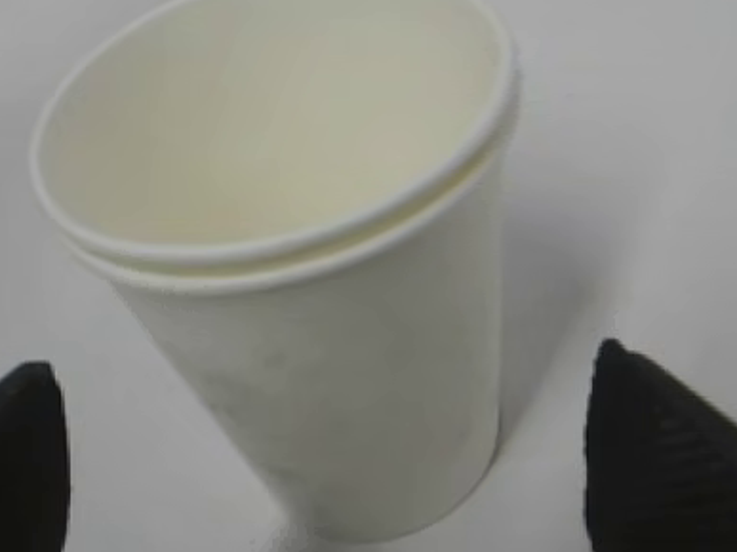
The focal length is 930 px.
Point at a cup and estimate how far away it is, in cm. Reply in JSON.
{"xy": [267, 162], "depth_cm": 17.2}
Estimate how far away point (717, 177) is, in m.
0.23
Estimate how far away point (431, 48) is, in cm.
15.6
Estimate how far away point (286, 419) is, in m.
0.14
